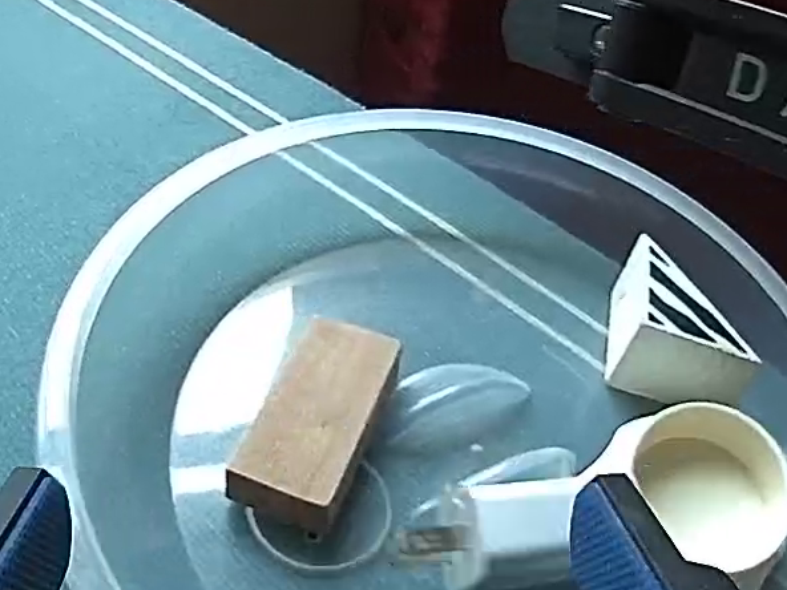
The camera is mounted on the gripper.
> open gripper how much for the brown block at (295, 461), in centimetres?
2.8 centimetres
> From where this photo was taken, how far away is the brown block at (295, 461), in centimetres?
19.4 centimetres
